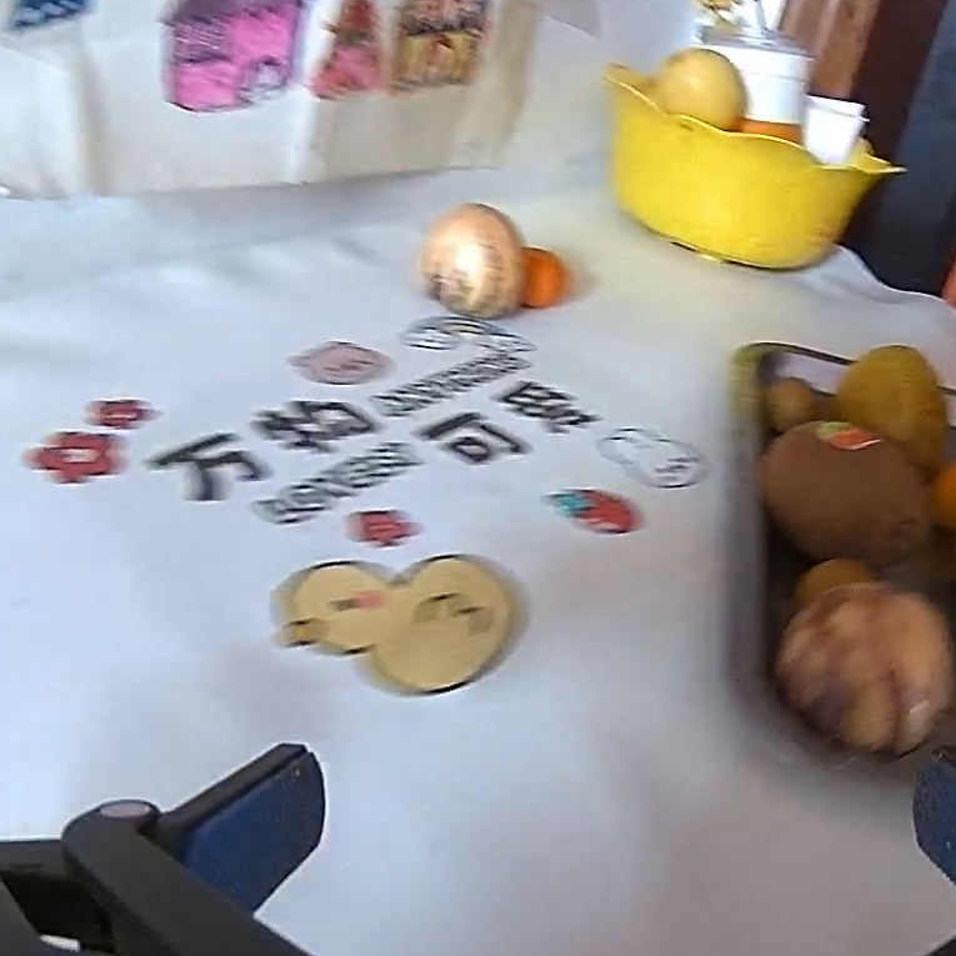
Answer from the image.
Should someone behind the camera, looking the same way, grab the kiwi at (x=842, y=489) with their right or left hand to avoid reaching across their body? Format: JSON
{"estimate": "right"}
Would turning the camera right reduce the error in centring the kiwi? Format: JSON
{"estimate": "yes"}
